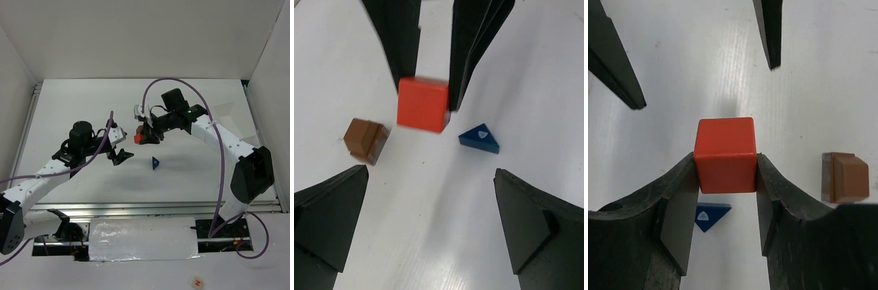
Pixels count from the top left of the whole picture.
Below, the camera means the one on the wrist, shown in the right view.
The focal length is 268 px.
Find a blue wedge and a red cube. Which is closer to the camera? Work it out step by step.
Blue wedge: pixel (712, 214), depth: about 29.6 cm
Red cube: pixel (725, 154), depth: about 12.5 cm
Depths: 12.5 < 29.6
Closer to the camera: red cube
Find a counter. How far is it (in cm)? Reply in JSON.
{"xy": [854, 66], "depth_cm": 36.3}
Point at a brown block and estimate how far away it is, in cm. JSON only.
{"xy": [844, 178], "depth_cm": 28.6}
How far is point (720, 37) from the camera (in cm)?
35.6
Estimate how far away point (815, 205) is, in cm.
7.8
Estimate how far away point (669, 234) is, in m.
0.084
